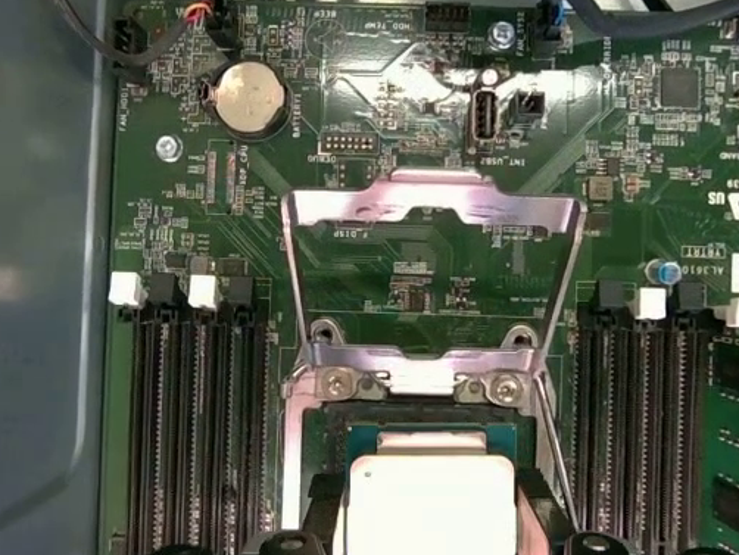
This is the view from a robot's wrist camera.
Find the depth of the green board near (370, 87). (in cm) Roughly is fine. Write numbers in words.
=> Seventeen centimetres.
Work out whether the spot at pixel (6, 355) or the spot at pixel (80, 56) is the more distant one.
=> The spot at pixel (80, 56).
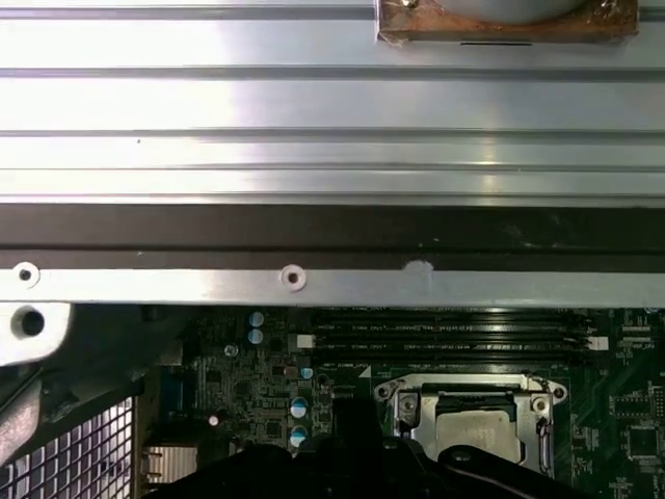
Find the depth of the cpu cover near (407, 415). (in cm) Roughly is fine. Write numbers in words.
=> Twenty-one centimetres.
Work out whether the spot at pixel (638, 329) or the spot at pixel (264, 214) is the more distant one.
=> The spot at pixel (638, 329).
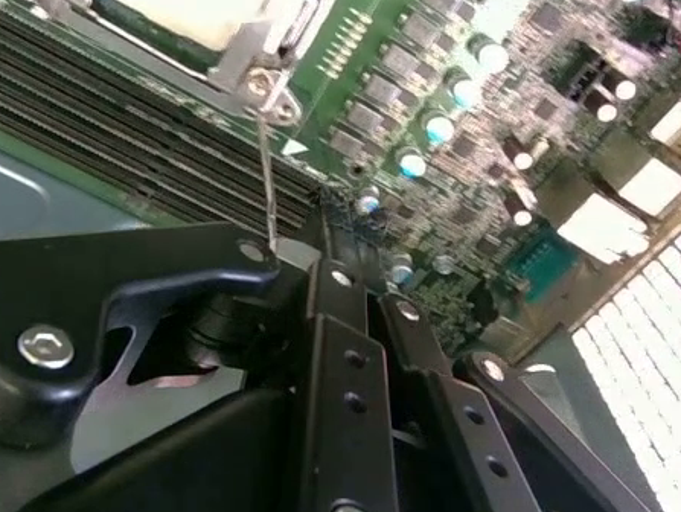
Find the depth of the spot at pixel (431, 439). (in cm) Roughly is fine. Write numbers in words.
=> Nine centimetres.
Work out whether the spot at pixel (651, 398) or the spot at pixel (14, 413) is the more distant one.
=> The spot at pixel (651, 398).
